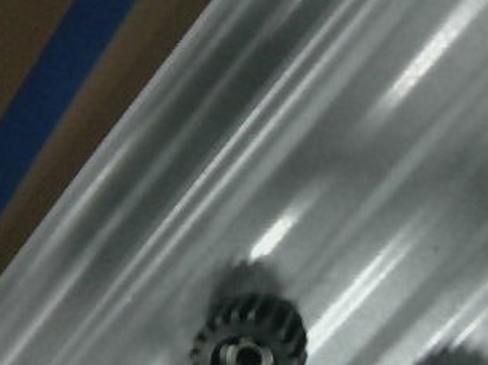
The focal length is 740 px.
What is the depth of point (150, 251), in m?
0.15
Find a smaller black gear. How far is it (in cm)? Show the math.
Position in the image: (247, 354)
Edges: (190, 355), (305, 355)
Span in the image = 305 - 190 = 115 px
Physical span ≈ 2.2 cm
Distance = focal length * physical span / span in the image = 740 * 2.2 / 115 = 14.2 cm
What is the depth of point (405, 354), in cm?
15.0
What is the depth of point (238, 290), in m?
0.15
